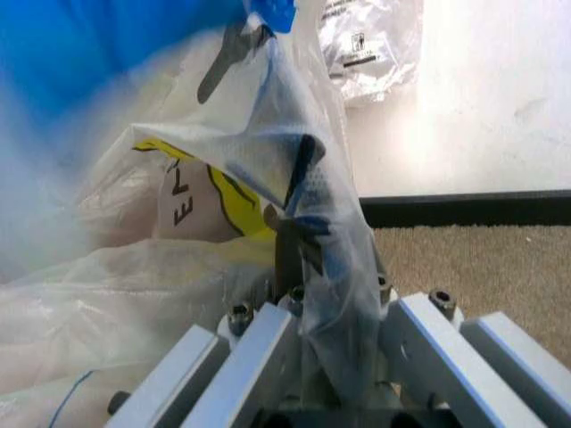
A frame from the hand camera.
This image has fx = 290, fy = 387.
d_depth(point column 461, row 274, point column 508, row 34) ... 10.3 centimeters
point column 425, row 158 distance to camera ... 42.5 centimeters
point column 550, row 218 camera distance ... 44.2 centimeters
